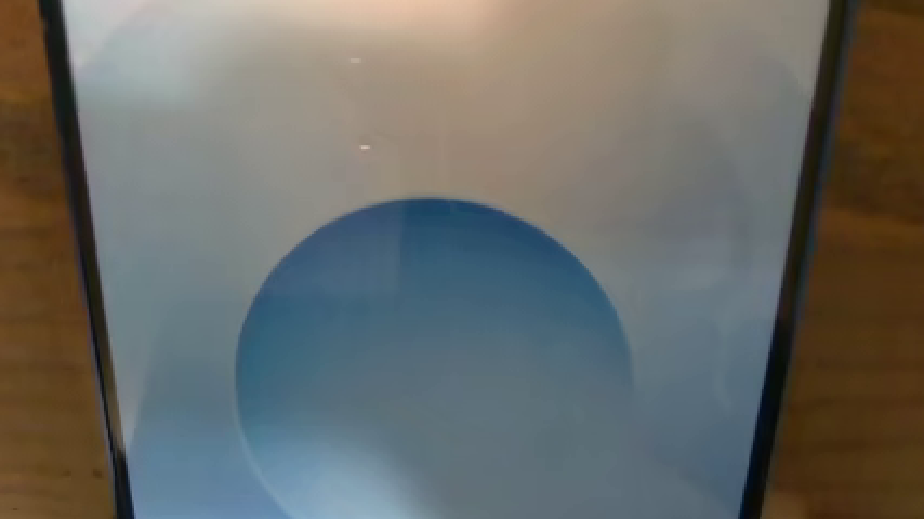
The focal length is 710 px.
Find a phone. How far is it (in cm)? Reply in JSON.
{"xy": [446, 187], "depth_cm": 7.1}
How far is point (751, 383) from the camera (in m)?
0.08
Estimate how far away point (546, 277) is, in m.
0.07
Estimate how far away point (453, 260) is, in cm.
7.3
